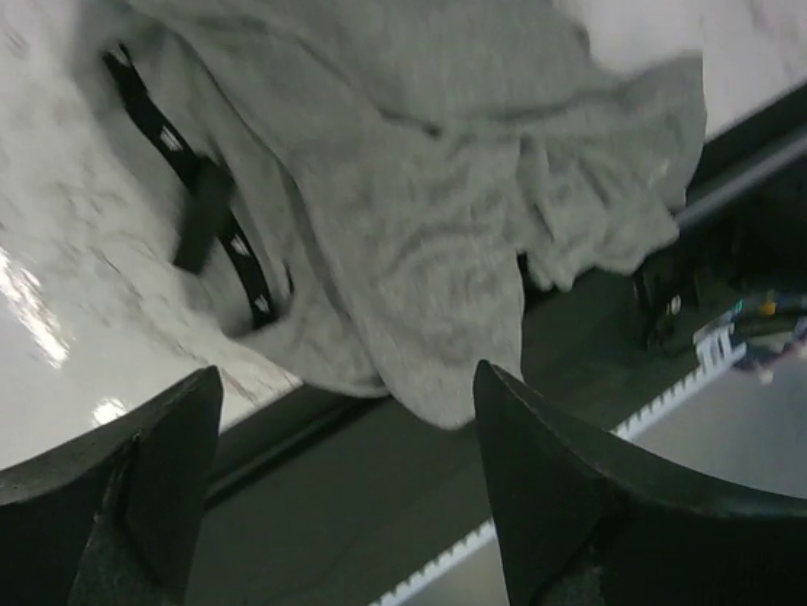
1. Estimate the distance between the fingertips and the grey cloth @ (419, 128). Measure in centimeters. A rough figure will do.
16 centimeters
